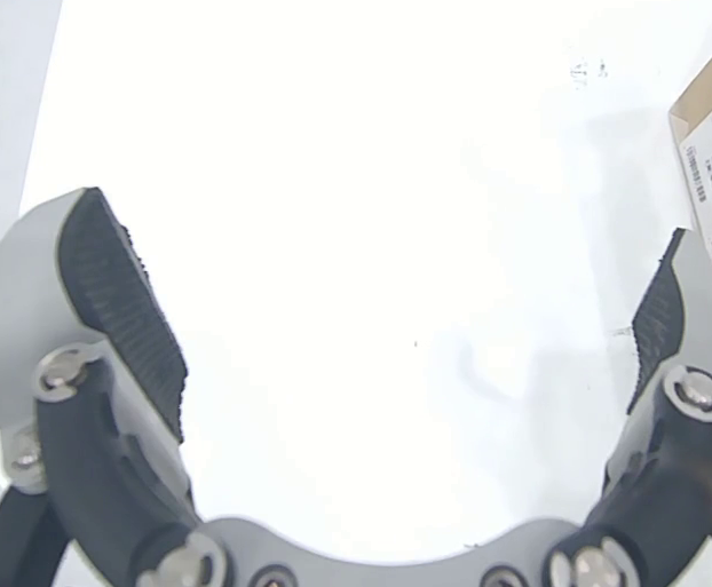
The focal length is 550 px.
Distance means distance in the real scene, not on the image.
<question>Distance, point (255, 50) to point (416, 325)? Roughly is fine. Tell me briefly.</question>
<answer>Around 227 mm.</answer>
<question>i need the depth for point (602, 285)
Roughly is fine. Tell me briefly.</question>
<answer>324 mm from the camera.</answer>
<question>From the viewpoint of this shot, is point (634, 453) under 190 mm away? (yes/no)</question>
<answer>yes</answer>
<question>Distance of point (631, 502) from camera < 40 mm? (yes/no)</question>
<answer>no</answer>
